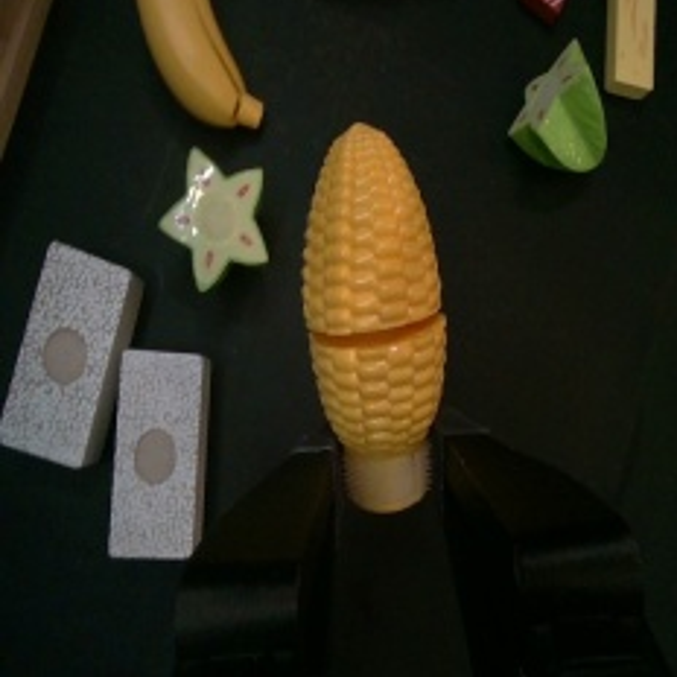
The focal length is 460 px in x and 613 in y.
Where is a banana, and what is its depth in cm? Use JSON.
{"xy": [194, 45], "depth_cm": 23.6}
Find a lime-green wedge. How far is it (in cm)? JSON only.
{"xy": [564, 112], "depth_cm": 26.2}
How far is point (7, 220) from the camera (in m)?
0.252
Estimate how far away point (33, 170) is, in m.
0.255
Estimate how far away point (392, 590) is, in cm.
27.1
